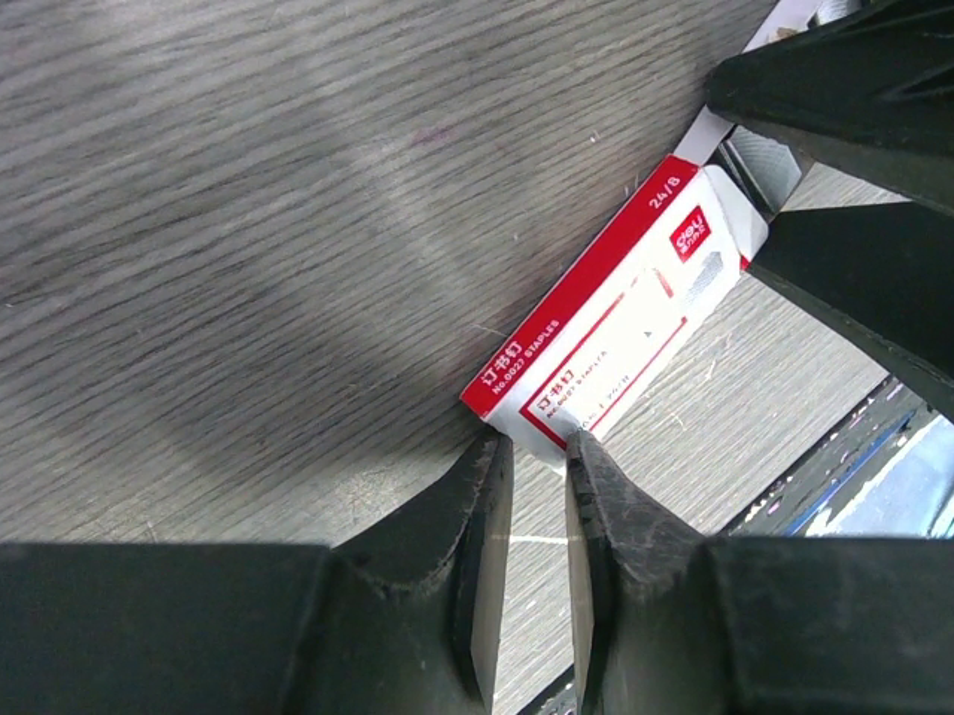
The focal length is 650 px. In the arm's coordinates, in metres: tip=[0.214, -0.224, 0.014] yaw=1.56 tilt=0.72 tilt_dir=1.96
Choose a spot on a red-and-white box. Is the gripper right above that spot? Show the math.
Red-and-white box: pixel (650, 279)
Where the gripper would land: (517, 426)
Error right in the picture ≈ 0.026 m
Error up in the picture ≈ 0.036 m
Picture right, in the arm's axes = (cos(yaw), sin(yaw)) = (cos(1.56), sin(1.56)) = (0.011, 1.000)
Picture up, in the arm's axes = (-sin(yaw), cos(yaw)) = (-1.000, 0.011)
Move = error right × picture right + error up × picture up = 0.026 × (0.011, 1.000) + 0.036 × (-1.000, 0.011) = (-0.036, 0.026) m
New position = tip + move = (0.214, -0.224) + (-0.036, 0.026) = (0.178, -0.198) m
Length of the move = √((-0.036)² + 0.026²) = 0.044 m
Lined up (within 0.02 m)? 0.044 ≥ 0.02, so no
